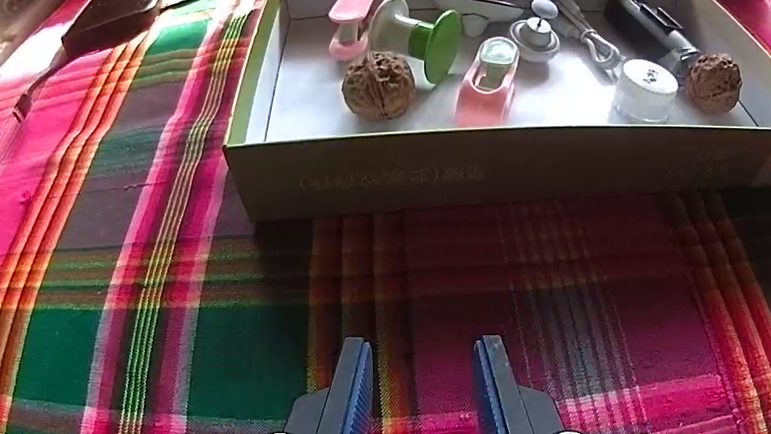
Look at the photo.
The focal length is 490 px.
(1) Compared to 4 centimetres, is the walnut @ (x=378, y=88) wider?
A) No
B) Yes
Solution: A
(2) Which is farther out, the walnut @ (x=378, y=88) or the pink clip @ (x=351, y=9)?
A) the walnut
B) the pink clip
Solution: B
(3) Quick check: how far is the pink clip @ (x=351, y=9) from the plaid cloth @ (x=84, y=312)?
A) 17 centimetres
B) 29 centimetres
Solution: A
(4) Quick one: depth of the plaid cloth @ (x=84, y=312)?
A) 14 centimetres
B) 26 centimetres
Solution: A
